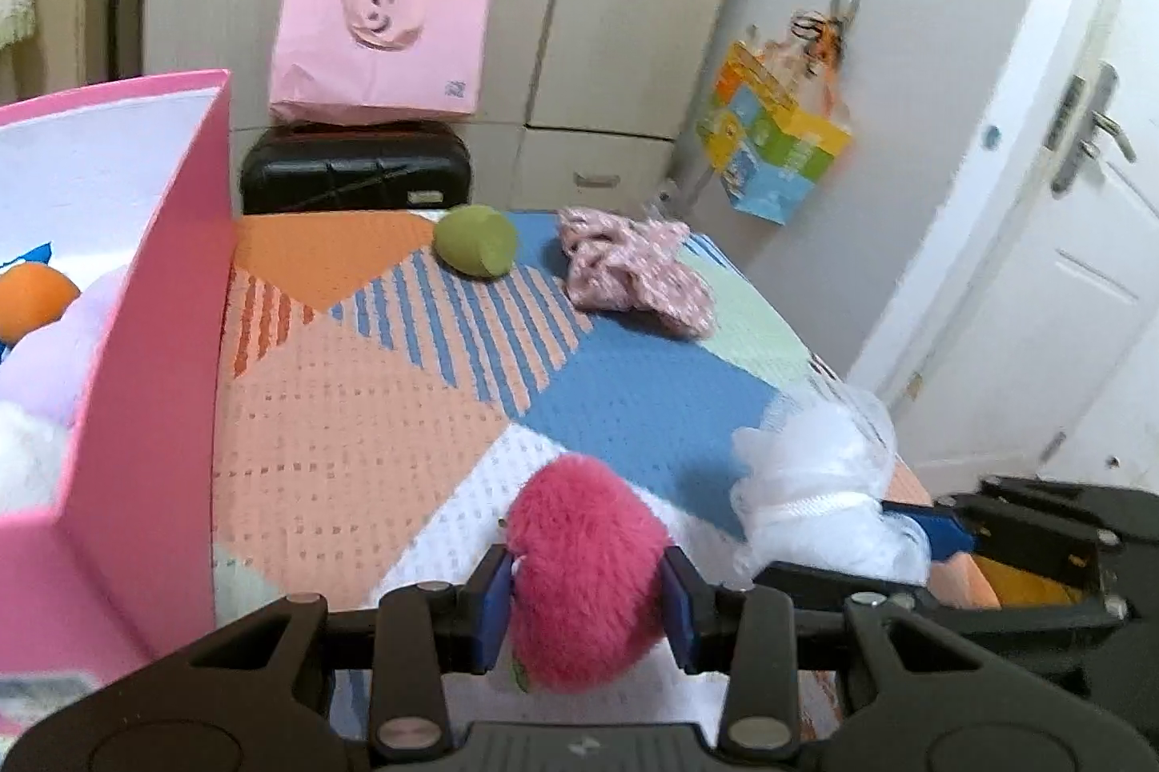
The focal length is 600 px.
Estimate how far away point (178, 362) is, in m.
0.155
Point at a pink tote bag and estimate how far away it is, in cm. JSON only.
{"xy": [376, 47], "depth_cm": 70.8}
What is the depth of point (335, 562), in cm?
19.1
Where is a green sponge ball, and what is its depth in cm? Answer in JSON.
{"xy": [476, 240], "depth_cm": 31.4}
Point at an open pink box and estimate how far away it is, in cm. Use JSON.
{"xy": [142, 407], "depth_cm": 11.4}
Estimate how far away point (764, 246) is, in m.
0.975
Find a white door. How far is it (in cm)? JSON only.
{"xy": [1054, 287], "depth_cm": 75.3}
